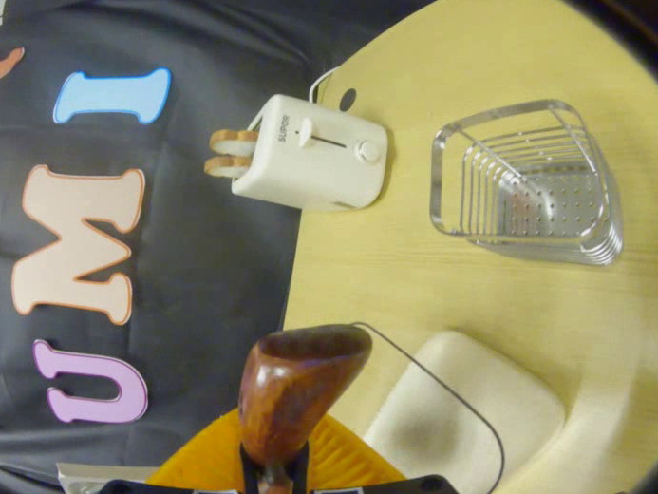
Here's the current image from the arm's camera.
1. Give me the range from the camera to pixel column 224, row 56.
That's 588 millimetres.
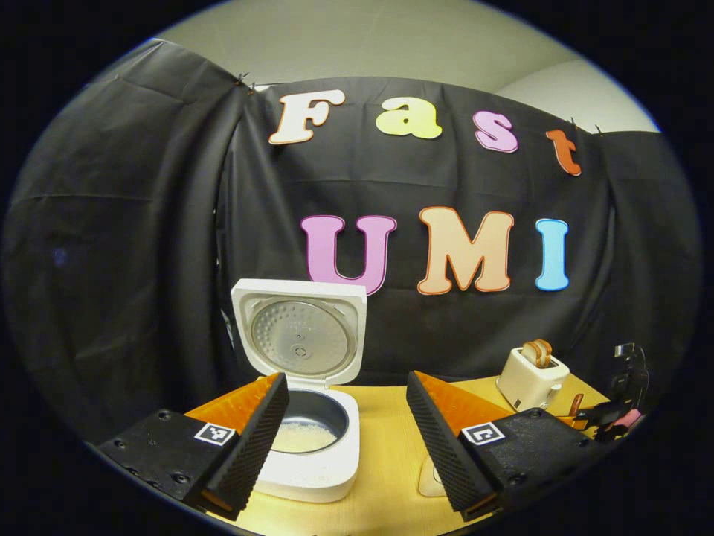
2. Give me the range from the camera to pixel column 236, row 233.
That's 686 millimetres.
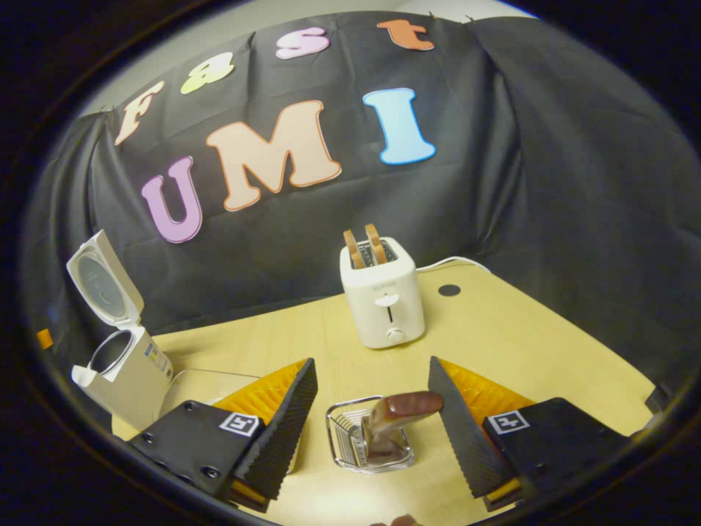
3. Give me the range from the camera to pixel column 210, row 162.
That's 569 millimetres.
